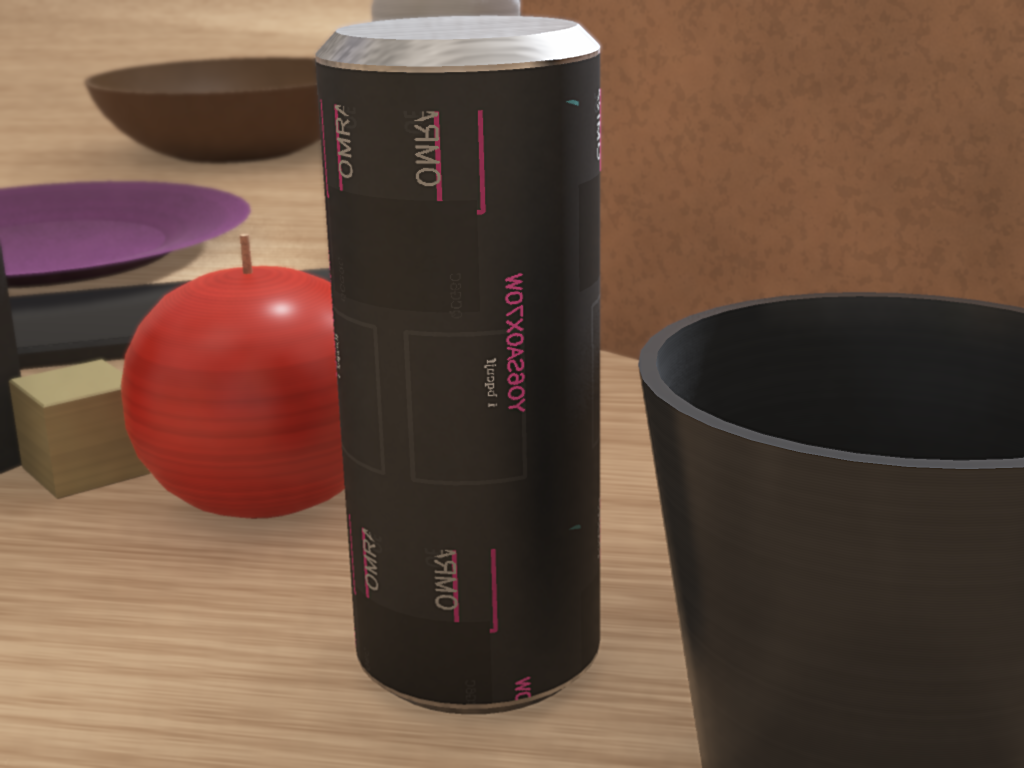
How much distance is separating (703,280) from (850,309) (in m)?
0.19

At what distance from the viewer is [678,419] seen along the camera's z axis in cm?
21.2

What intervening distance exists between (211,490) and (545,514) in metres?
0.11

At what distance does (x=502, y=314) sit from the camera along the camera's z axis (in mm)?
248

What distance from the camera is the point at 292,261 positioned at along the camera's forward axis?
62.8cm

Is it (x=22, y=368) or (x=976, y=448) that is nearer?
(x=976, y=448)

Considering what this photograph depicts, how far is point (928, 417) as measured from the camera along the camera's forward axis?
26.8 cm

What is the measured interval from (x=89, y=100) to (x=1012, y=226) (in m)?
0.92

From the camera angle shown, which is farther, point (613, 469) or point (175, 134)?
point (175, 134)

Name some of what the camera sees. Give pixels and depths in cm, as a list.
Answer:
- can (467, 350): 25.0 cm
- bowl (214, 114): 80.3 cm

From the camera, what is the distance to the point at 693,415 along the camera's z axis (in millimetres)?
209

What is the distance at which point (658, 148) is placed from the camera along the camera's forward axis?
45.6 cm

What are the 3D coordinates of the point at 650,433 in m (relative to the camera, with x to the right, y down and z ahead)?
(0.023, 0.008, 0.231)

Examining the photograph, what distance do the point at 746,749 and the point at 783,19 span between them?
25.2cm

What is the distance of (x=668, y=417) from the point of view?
21.6 centimetres

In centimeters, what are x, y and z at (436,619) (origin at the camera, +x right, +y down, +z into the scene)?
(-1.5, 4.6, 26.9)

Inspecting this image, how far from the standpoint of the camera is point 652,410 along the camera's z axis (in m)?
0.22

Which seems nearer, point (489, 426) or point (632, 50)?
point (489, 426)
